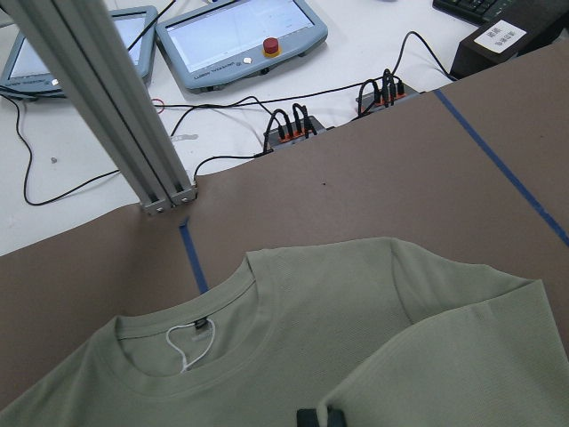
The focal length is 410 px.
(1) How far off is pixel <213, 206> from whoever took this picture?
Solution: 52.0 centimetres.
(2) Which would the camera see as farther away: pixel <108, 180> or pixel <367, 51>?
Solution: Pixel <367, 51>.
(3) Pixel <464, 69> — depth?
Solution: 71.3 centimetres.
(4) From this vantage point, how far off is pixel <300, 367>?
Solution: 41.3 centimetres.
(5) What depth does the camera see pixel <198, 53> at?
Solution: 78.4 centimetres.
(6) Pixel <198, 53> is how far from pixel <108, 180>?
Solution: 29.6 centimetres.
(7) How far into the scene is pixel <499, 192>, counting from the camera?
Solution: 50.1 centimetres.
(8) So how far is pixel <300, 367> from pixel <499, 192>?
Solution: 31.6 centimetres.
